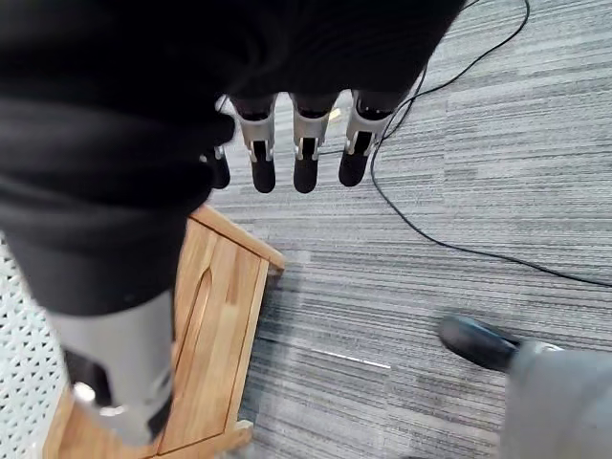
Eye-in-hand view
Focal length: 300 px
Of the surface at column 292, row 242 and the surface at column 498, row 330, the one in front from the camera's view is the surface at column 498, row 330.
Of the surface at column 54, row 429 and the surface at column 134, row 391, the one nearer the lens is the surface at column 134, row 391.
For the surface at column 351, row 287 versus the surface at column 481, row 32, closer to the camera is the surface at column 351, row 287.
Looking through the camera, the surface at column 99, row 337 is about 5.9 cm away.
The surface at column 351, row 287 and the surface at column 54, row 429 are 49.7 cm apart.
